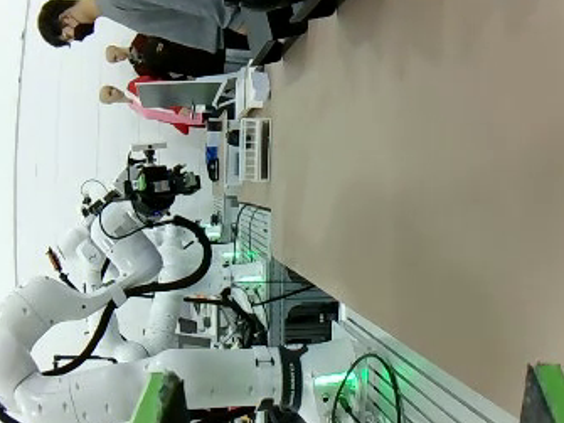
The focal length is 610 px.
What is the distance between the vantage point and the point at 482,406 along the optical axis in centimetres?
66.5

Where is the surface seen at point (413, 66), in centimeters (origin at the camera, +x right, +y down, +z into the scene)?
(12.3, -13.8, 55.8)

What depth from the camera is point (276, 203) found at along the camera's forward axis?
1.244 m

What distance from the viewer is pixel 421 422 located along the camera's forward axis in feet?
2.730

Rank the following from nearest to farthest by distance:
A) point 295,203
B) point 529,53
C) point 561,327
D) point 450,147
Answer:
1. point 561,327
2. point 529,53
3. point 450,147
4. point 295,203

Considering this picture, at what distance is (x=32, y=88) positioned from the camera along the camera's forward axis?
192.94 inches

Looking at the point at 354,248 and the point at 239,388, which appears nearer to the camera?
the point at 354,248

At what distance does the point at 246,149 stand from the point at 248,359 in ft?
4.885

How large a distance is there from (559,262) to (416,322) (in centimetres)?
22.4

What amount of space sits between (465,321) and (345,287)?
32.4 centimetres

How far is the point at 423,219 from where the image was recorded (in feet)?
1.756

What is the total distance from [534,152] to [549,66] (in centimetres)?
5.6

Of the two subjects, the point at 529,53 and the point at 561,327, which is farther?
the point at 529,53

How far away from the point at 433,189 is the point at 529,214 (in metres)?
0.153

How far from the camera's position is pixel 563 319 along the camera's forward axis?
1.076 ft

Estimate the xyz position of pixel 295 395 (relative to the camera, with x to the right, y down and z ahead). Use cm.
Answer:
(2.2, 34.1, 109.8)

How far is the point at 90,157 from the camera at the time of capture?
16.483ft

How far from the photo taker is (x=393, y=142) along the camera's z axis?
608 millimetres

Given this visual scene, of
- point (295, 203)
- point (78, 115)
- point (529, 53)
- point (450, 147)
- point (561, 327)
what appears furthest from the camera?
point (78, 115)

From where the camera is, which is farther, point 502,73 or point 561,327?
point 502,73

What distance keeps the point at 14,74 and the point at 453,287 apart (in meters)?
5.192

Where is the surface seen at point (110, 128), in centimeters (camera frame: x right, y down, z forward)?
(-148.0, -70.4, 507.1)

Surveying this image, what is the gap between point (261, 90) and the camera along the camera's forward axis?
7.590ft
